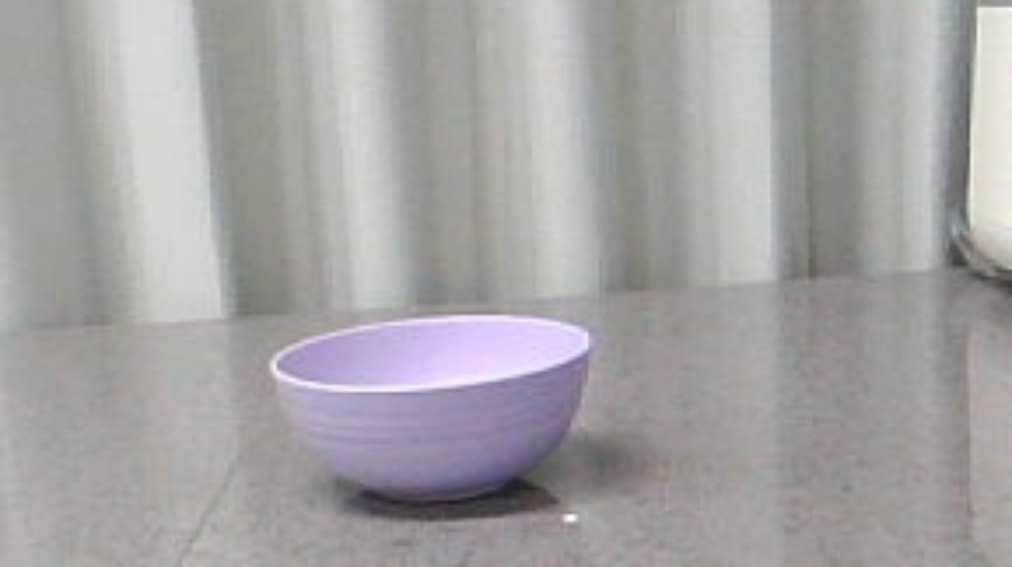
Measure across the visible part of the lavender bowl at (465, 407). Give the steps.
True span ≈ 11.5 cm
Opposite edges: (285, 407), (576, 407)
Apparent span = 576 - 285 = 291 px
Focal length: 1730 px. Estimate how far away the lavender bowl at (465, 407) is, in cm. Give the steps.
Depth = focal length · true span / apparent span = 1730 · 11.5 / 291 = 68.4 cm
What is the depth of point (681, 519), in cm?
65.8
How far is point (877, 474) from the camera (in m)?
0.693
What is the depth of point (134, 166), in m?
1.128
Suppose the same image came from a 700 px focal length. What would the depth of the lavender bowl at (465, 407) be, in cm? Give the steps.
Depth = focal length · true span / apparent span = 700 · 11.5 / 291 = 27.7 cm
